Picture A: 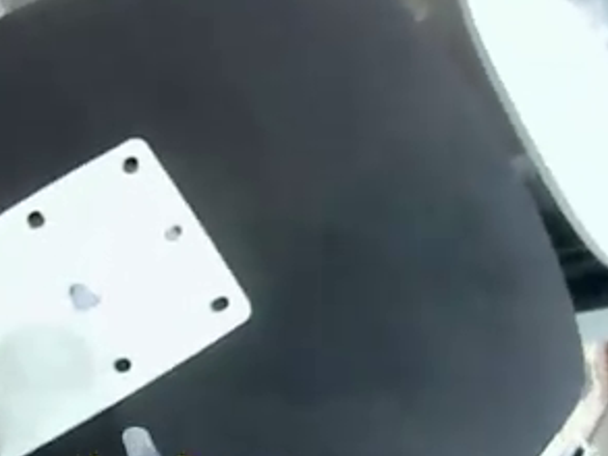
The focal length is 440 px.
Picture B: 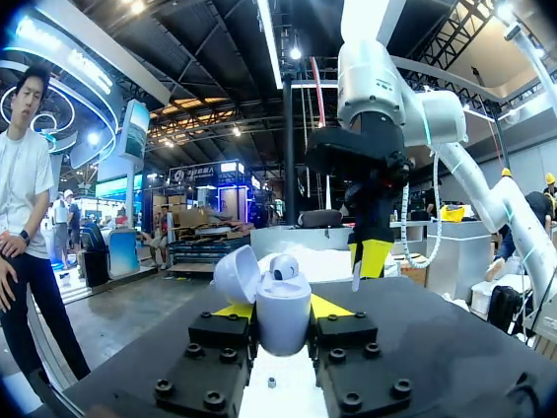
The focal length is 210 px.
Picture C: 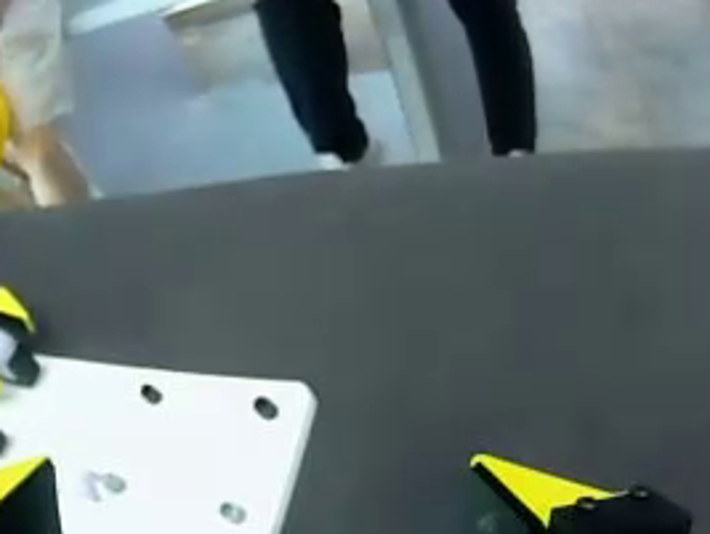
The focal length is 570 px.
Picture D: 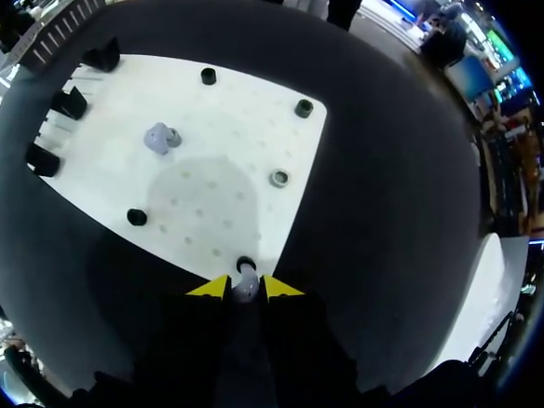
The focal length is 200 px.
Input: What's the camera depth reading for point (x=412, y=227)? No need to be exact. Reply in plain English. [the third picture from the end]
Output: About 231 centimetres from the camera.
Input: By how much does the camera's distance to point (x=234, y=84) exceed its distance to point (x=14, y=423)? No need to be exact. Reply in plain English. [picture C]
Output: Roughly 174 centimetres farther from the camera.
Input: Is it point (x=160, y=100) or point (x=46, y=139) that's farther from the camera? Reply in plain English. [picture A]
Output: Looks like point (x=160, y=100).
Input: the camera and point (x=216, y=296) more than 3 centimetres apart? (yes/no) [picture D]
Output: yes
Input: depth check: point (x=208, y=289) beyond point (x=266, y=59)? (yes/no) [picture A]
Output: no
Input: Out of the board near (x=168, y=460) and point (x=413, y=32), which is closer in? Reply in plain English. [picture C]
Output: The board near (x=168, y=460) is closer.
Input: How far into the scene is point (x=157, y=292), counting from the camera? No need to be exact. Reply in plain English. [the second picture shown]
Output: Point (x=157, y=292) sits about 210 centimetres away.
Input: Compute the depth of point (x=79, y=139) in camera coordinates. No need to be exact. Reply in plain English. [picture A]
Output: The camera is 30 centimetres from point (x=79, y=139).
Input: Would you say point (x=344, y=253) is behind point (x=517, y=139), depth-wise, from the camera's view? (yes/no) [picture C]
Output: no
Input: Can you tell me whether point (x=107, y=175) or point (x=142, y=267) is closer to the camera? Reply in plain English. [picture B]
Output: I'd say point (x=142, y=267).
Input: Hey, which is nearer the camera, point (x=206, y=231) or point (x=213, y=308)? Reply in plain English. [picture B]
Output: Point (x=213, y=308).
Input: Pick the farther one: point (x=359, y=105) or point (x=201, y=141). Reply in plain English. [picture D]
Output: Point (x=359, y=105) is farther.
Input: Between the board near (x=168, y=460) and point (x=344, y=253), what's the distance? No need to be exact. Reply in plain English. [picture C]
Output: My estimate is 17 centimetres.
